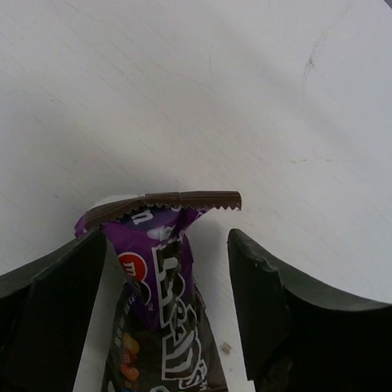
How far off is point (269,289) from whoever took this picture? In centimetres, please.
Point (269,289) sits about 8.8 centimetres away.
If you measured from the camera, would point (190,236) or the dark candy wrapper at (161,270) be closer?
It's the dark candy wrapper at (161,270).
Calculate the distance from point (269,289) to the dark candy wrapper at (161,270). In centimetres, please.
Close to 3.7 centimetres.
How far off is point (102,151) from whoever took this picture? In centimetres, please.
Approximately 15.1 centimetres.
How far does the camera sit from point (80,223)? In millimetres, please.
About 113 millimetres.
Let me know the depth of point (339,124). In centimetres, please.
Maybe 18.7 centimetres.
